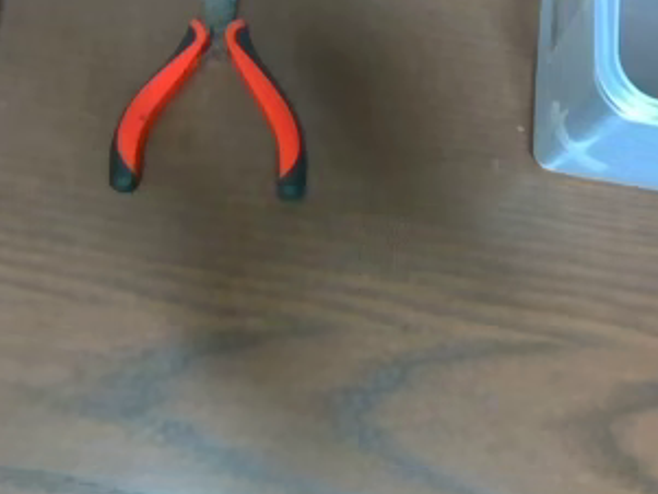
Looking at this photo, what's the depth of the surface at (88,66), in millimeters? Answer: 318 mm from the camera.
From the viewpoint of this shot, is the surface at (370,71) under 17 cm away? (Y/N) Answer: N
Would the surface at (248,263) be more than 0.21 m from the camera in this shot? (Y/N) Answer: Y
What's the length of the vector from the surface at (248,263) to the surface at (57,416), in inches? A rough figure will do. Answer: 4 in
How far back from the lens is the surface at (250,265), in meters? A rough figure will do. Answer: Somewhere near 0.31 m.
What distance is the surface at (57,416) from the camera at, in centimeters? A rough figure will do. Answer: 28 cm from the camera.
